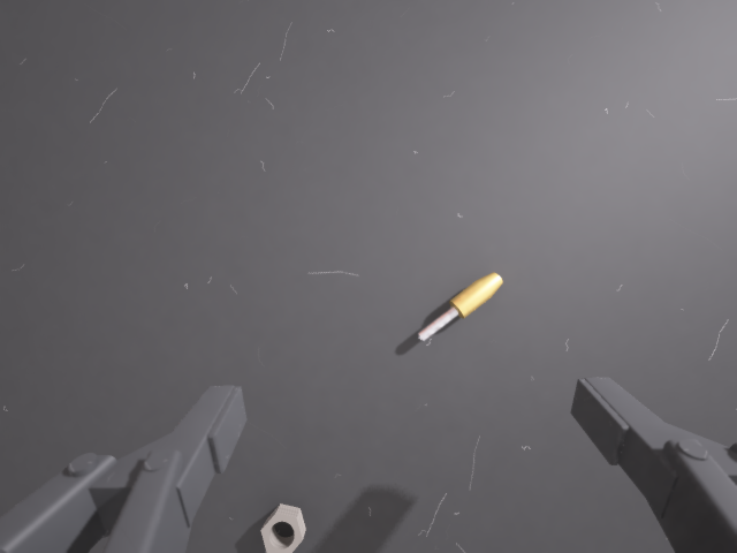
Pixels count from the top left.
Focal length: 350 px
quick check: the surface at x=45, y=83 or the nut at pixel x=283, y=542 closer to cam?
the nut at pixel x=283, y=542
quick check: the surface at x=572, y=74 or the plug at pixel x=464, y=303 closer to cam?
the plug at pixel x=464, y=303
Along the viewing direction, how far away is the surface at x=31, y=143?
14.7 cm
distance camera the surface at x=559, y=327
13.8 cm
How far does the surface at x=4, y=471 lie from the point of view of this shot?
12.9 cm
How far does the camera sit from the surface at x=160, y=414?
13.2 cm
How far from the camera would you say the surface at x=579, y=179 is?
14.6 cm
